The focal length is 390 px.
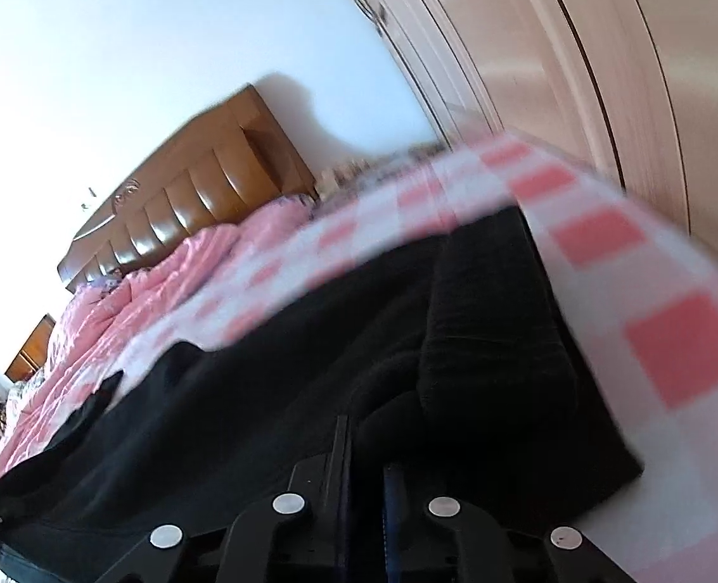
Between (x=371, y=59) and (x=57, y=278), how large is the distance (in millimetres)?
2430

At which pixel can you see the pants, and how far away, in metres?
(302,414), 0.221 metres

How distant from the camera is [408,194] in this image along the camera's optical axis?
485mm

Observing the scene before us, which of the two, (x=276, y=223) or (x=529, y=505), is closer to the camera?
(x=529, y=505)

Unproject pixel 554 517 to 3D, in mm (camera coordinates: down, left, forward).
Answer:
(80, -71, 112)

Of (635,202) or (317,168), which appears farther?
(317,168)

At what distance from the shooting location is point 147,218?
1807mm

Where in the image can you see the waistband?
(499,319)

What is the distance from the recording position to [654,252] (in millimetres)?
195

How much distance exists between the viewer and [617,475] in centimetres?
11.1

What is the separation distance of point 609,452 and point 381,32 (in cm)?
162.7

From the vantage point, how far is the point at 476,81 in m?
0.533

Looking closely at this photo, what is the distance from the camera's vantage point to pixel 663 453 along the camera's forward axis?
112mm

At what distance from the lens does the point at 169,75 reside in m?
1.569

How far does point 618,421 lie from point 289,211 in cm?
145.7

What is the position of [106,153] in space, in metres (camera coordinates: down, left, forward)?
(-0.808, 1.390, 1.768)

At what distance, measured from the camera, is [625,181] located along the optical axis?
0.244m

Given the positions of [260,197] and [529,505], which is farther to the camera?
[260,197]

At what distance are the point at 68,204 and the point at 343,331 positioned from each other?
251.1cm
